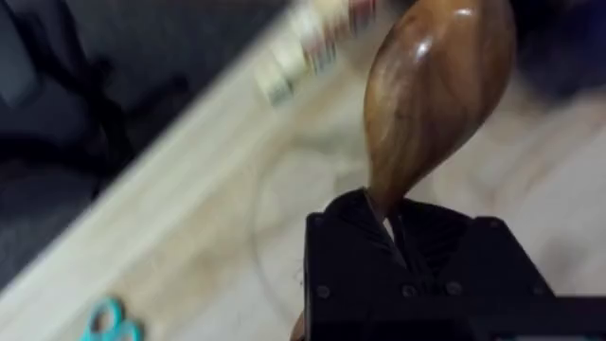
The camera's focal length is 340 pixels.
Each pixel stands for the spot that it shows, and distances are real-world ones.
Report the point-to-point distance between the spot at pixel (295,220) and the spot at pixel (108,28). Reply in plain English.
It's about 1506 mm.
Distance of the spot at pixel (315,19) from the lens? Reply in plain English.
Approximately 332 mm.
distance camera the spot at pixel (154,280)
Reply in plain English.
That's 425 mm.
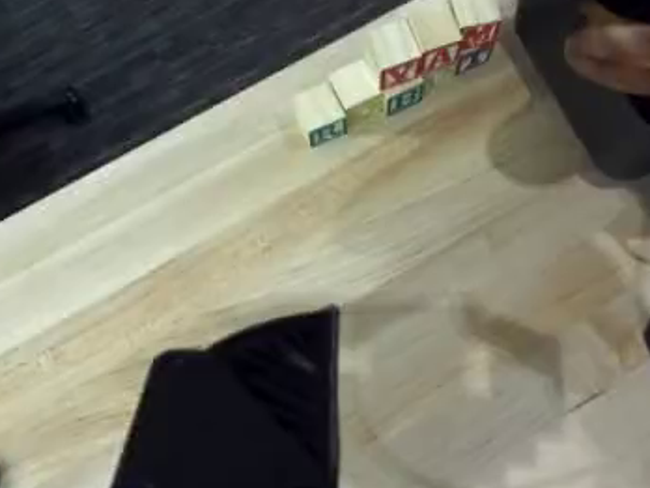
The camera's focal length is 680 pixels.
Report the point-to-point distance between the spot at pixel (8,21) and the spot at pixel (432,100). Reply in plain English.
It's about 1351 mm.
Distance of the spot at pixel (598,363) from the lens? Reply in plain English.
Approximately 454 mm.
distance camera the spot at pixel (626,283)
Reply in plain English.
That's 468 mm.
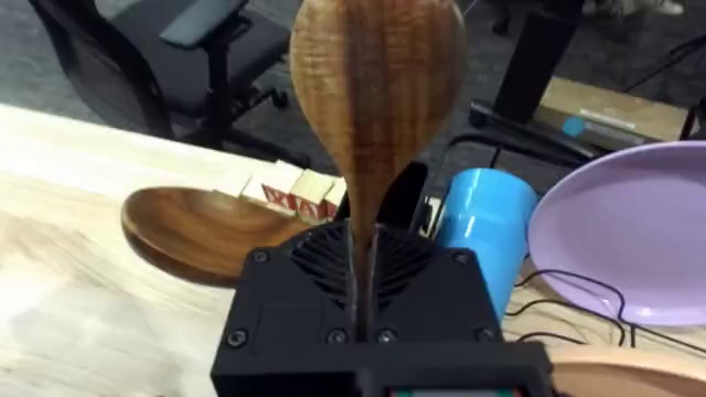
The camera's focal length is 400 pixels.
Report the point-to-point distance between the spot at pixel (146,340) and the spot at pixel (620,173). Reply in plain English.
It's about 397 mm.
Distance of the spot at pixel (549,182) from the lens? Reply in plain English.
Approximately 1513 mm.
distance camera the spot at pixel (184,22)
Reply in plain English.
That's 863 mm.
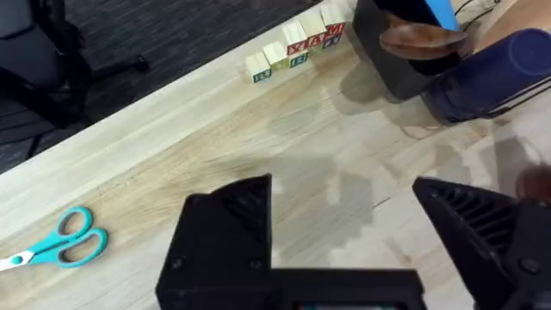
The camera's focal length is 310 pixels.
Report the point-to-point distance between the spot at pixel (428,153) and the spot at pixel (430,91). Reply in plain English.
It's about 90 mm.
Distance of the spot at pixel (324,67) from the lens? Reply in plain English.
Approximately 489 mm.
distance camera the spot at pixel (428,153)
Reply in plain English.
That's 466 mm.
